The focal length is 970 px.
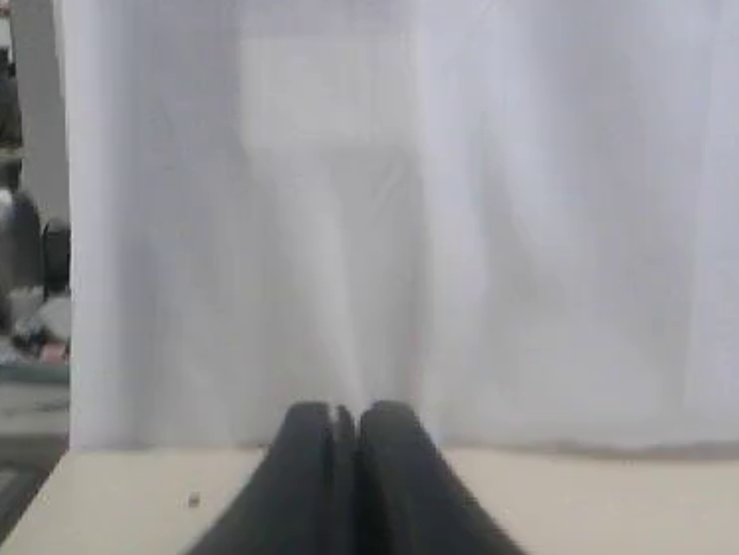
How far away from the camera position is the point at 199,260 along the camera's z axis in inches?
26.97

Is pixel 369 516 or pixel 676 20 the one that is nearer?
pixel 369 516

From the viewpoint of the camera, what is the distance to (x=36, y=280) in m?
1.077

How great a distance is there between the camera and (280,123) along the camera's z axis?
65.5 cm

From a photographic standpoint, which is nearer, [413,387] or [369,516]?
[369,516]

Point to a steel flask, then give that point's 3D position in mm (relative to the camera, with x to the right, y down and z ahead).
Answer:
[6,238], at (-390, -42, 1049)

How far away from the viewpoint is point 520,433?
0.717 meters

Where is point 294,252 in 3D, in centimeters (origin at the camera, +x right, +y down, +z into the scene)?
(-5.3, -1.7, 67.8)

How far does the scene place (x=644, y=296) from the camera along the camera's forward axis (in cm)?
68.5

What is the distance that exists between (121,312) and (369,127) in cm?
22.2

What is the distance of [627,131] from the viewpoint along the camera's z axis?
654 millimetres

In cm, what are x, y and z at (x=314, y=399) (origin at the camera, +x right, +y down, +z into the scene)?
(-4.0, 8.9, 71.1)

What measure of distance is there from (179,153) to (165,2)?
3.90 inches

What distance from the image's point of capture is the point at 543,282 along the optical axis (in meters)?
0.680

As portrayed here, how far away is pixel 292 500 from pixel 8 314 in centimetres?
103.7

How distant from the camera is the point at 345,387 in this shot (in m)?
0.704

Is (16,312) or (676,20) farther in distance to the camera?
(16,312)

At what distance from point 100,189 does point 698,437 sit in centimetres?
46.1
